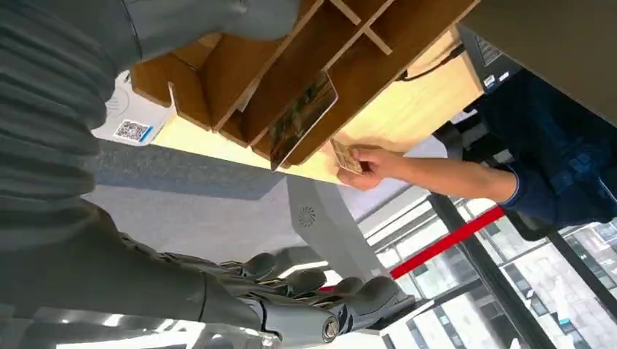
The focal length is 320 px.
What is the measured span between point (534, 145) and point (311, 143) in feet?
2.295

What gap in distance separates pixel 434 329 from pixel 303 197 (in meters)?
2.830

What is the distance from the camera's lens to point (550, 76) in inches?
8.90

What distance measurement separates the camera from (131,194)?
161.9cm

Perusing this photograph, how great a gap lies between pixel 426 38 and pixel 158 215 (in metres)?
1.980

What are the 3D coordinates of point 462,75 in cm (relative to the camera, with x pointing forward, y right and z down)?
(47.9, 23.5, -15.6)

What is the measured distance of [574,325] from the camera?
9.721 feet

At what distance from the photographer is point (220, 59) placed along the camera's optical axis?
202 millimetres

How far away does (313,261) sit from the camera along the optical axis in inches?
136.94

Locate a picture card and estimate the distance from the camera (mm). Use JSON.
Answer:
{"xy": [302, 117], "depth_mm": 169}

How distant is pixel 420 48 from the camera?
0.168m

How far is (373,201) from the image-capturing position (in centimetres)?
326.5

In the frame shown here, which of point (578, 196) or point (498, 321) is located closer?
point (578, 196)

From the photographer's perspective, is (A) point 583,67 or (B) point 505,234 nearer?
(A) point 583,67

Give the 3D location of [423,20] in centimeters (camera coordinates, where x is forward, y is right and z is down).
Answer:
(16.9, 6.2, -8.5)

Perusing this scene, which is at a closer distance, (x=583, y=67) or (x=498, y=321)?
(x=583, y=67)

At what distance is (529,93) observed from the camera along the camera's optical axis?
68.8 cm

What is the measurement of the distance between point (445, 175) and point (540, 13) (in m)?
0.404
